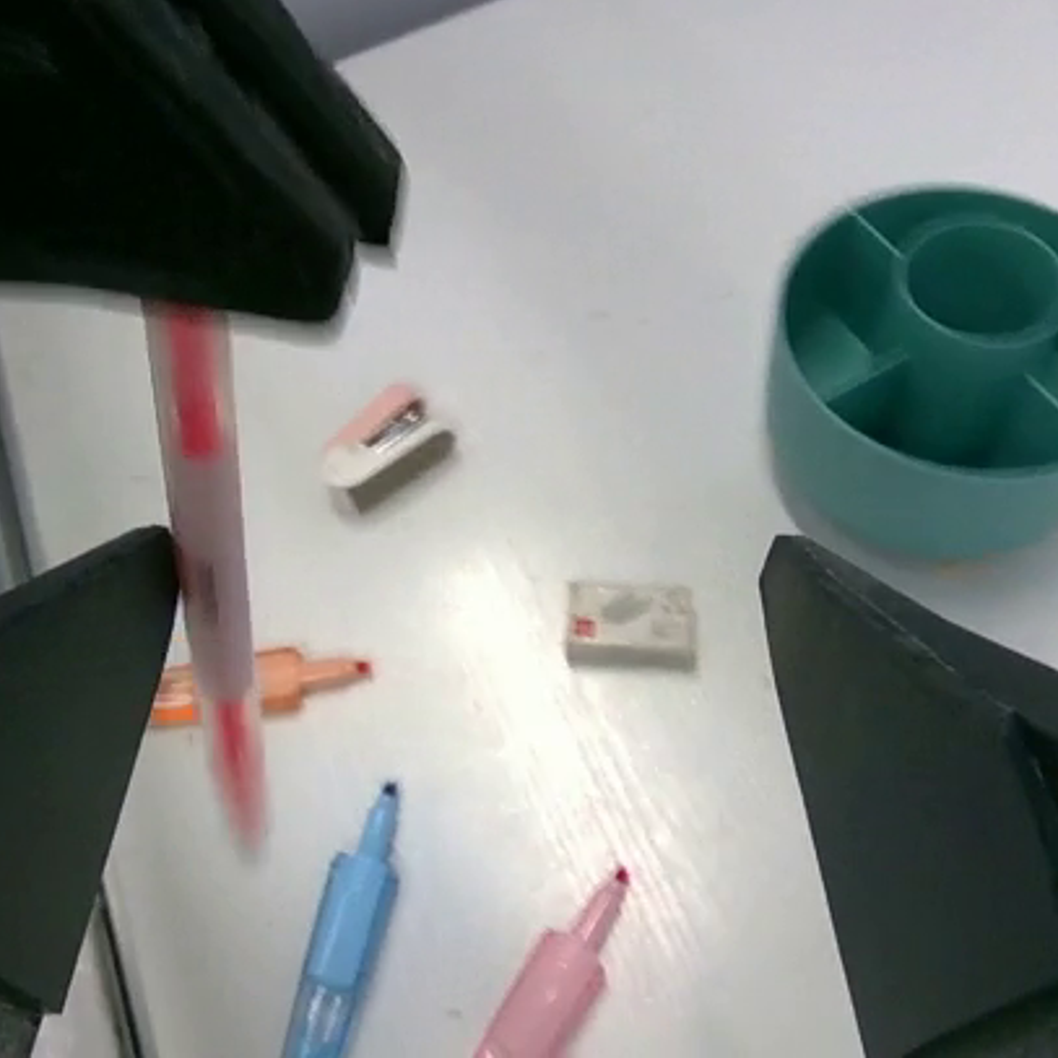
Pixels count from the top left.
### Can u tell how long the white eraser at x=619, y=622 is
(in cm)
5.4 centimetres

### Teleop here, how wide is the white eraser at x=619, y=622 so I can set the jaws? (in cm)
3.3 centimetres

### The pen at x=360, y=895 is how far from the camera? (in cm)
39.5 centimetres

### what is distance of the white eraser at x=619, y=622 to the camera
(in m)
0.438 metres

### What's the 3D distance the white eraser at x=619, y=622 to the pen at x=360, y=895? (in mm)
151 millimetres

